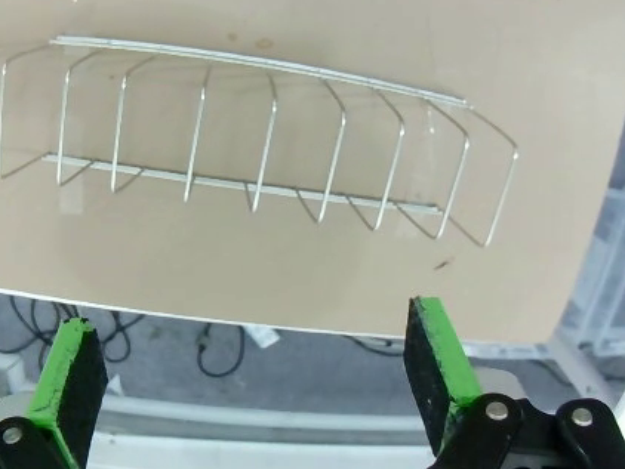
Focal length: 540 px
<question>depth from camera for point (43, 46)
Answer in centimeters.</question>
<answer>33.4 cm.</answer>
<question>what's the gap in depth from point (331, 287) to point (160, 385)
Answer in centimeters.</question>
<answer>114.7 cm.</answer>
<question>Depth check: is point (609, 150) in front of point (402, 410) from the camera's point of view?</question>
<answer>Yes.</answer>
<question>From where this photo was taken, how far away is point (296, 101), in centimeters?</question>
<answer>37.2 cm.</answer>
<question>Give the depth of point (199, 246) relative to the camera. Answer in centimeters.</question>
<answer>40.6 cm.</answer>
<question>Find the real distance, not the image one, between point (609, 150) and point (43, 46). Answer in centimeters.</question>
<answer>45.9 cm.</answer>
